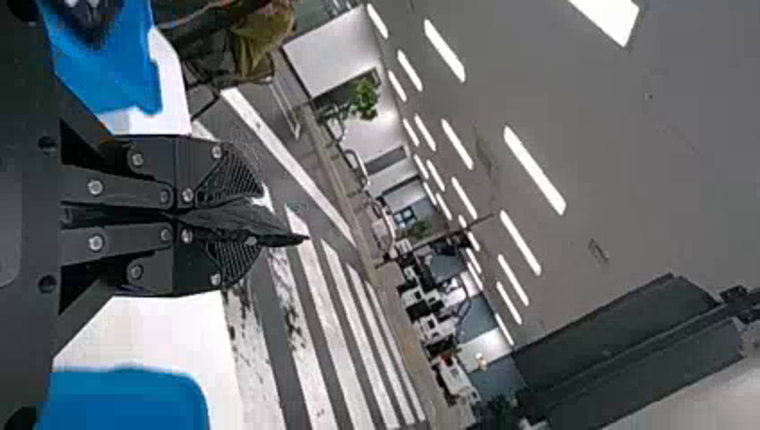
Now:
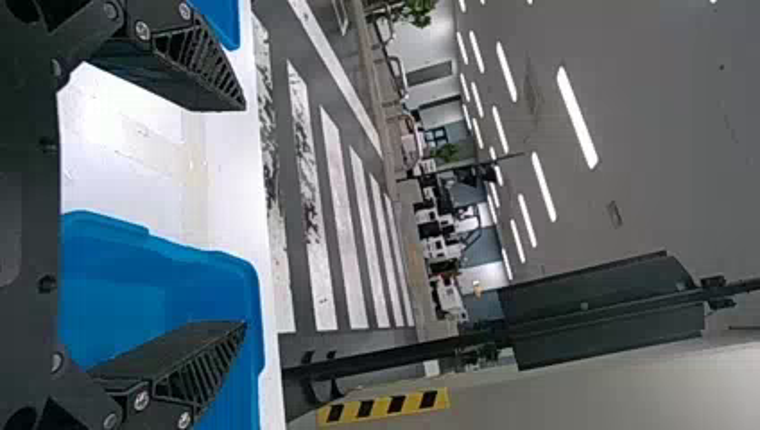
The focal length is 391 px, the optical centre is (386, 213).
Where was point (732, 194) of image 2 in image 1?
[703, 207]
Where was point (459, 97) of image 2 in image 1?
[418, 176]
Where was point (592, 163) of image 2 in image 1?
[561, 209]
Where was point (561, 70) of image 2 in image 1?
[508, 130]
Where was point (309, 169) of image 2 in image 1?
[282, 269]
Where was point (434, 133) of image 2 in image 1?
[402, 214]
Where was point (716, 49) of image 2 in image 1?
[639, 83]
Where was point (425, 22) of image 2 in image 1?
[372, 115]
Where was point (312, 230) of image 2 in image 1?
[296, 334]
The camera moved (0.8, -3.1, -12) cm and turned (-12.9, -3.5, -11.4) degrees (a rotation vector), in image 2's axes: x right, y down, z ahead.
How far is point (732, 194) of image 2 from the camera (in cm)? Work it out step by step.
Same point in image 1: (703, 207)
Lens distortion: small
Without the rotation = (703, 207) rotated by (12.9, 3.5, 11.4) degrees = (752, 186)
Shift in x = 752 - 732 = 20 px
Pixels from centre = 752 - 386 = 366 px
Depth = (focal length × move right - pixels from centre × move ahead) / shift = (391 × 0.8 - 366 × (-12)) / 20 = (312.8 - (-4392)) / 20 = 4704.8 / 20 = 235.2 cm
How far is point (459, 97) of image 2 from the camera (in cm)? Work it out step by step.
Same point in image 1: (418, 176)
Lens distortion: small
Without the rotation = (418, 176) rotated by (12.9, 3.5, 11.4) degrees = (460, 94)
Shift in y = 94 - 97 = -3 px, too small to triangulate
Estimated depth ≈ 830.1 cm
